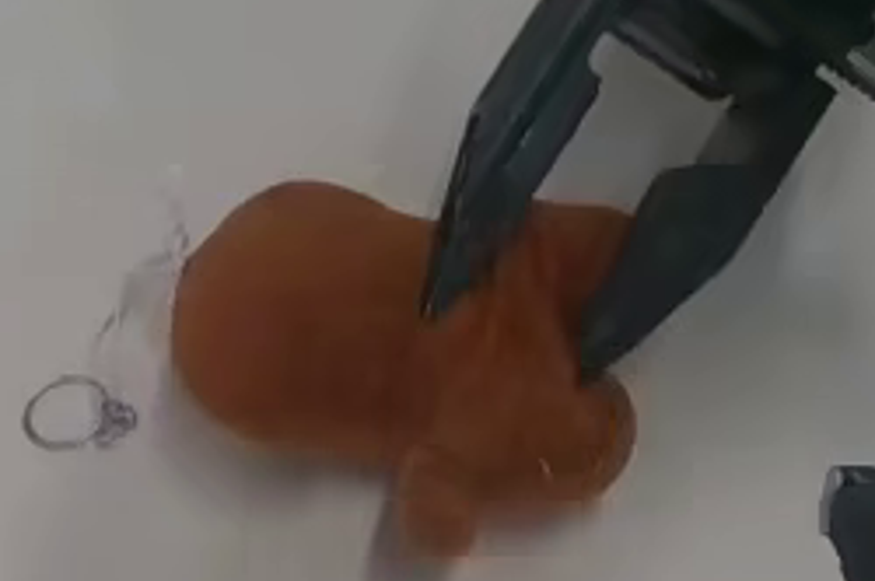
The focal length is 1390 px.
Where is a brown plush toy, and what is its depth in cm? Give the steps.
Position in the image: (302, 344)
Edges: (173, 351), (620, 391)
Apparent size = sqrt((620 - 173)^2 + (391 - 351)^2) = 449 px
Real size: about 8.4 cm
Depth = focal length * real size / apparent size = 1390 * 8.4 / 449 = 26.0 cm
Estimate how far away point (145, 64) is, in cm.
36.7
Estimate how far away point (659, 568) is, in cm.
26.1
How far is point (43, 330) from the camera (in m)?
0.310
